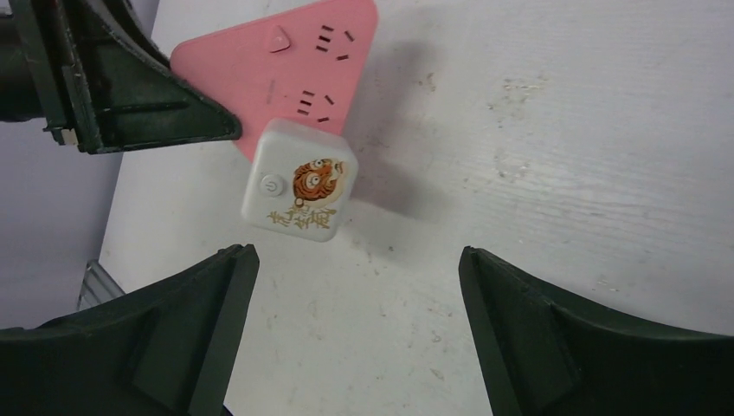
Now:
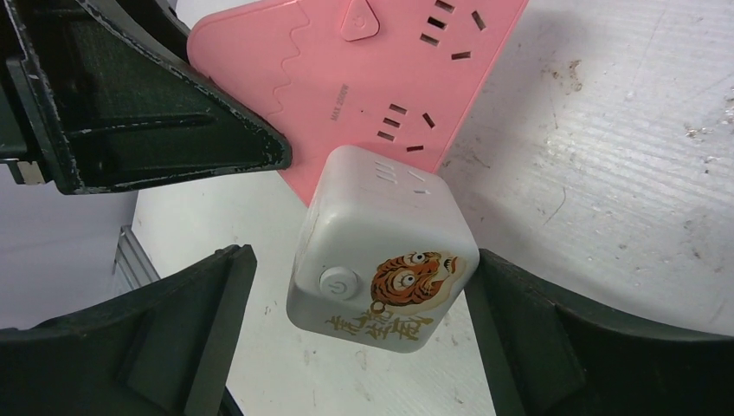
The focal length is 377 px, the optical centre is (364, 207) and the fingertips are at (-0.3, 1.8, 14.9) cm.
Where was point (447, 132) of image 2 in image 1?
[343, 107]
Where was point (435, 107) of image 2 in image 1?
[332, 91]
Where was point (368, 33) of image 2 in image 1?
[283, 46]
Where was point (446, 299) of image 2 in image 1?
[341, 193]
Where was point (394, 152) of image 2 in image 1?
[309, 123]
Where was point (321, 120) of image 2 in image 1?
[259, 104]
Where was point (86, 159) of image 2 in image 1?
[104, 130]
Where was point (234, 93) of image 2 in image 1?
[201, 88]
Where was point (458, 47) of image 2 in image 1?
[340, 52]
